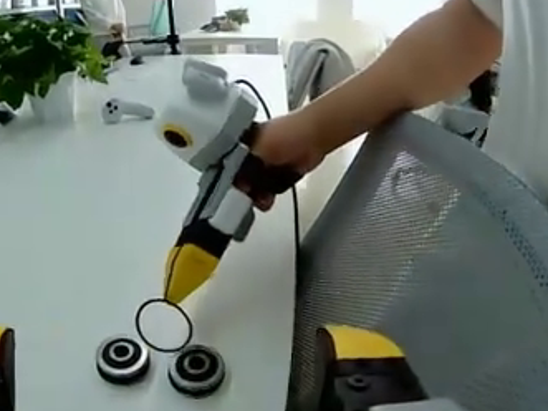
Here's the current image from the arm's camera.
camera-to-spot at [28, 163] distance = 54.8 centimeters
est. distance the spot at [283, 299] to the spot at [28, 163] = 54.7 centimeters
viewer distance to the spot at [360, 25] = 508.8 centimeters
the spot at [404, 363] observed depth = 9.2 centimeters
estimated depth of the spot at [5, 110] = 76.1 centimeters
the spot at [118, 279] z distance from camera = 33.2 centimeters
